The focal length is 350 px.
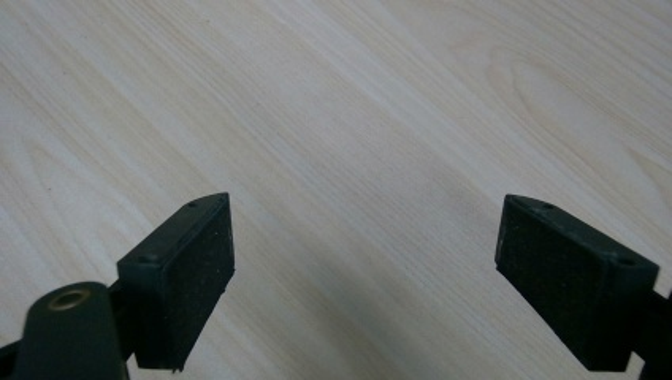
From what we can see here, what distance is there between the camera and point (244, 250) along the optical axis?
0.464 feet

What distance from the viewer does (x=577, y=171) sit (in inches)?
6.34

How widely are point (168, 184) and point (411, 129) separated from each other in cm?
11.1

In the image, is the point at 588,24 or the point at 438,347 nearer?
the point at 438,347

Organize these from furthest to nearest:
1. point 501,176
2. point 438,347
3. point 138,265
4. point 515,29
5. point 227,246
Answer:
point 515,29 → point 501,176 → point 438,347 → point 227,246 → point 138,265

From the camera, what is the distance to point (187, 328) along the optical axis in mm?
72

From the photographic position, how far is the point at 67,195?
5.64 inches

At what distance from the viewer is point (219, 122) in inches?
6.18

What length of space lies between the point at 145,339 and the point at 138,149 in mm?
109

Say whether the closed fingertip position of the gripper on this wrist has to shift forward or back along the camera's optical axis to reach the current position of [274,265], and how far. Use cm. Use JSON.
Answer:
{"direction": "forward", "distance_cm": 2.8}

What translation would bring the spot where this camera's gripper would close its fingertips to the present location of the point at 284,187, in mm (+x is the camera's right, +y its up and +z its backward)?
(-31, 7, -38)

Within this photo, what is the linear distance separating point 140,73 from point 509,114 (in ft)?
0.585

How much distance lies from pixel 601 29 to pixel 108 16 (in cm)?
25.8

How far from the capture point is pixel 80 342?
51 millimetres

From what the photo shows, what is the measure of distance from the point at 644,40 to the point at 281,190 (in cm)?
21.1

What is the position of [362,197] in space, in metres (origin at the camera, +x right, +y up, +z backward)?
(0.012, -0.003, -0.151)

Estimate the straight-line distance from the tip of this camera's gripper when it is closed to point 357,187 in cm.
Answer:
4.1

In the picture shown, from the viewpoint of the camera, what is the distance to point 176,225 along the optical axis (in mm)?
77

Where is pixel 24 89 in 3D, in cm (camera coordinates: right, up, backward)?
(-14.1, 4.6, -15.6)

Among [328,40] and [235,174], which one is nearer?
[235,174]

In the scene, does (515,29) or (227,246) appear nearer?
(227,246)

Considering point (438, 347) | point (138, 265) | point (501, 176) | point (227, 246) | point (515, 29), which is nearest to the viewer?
point (138, 265)

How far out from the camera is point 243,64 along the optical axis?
0.547ft

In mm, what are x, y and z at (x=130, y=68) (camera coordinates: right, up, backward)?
(-97, 57, -162)

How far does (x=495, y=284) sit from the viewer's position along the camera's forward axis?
14.4 cm

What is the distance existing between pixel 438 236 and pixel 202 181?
0.104m

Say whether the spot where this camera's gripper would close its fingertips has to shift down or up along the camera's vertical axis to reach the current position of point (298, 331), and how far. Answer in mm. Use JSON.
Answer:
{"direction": "down", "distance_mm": 49}
